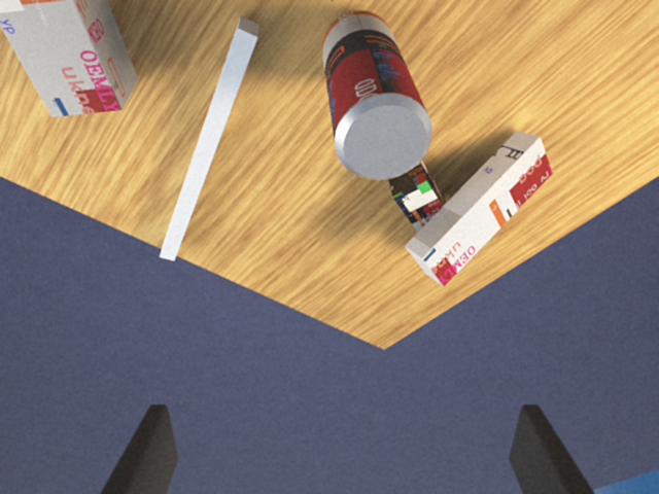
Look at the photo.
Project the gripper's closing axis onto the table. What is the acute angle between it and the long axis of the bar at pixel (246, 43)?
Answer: 63 degrees
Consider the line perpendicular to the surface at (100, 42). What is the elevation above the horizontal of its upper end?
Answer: 0 degrees
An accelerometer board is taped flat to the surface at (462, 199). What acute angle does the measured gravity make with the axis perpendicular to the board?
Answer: 90 degrees
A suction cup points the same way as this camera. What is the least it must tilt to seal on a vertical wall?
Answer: 45 degrees
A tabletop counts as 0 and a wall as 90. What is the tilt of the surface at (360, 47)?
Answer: 90 degrees
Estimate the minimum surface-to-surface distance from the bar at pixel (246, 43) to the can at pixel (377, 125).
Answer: 46 millimeters
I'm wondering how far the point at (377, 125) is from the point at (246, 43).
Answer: 132 millimeters
